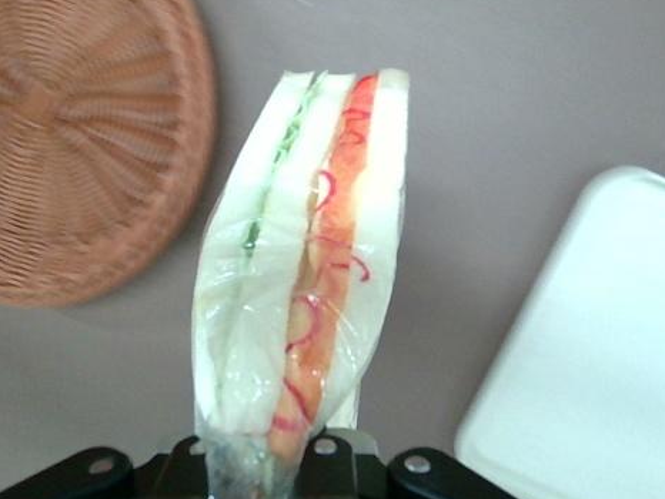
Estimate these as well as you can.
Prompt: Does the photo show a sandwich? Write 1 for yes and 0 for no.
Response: 1

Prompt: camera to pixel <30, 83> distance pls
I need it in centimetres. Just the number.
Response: 40.9

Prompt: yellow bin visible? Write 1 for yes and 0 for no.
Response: 0

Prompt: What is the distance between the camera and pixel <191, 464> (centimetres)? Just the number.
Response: 11.2

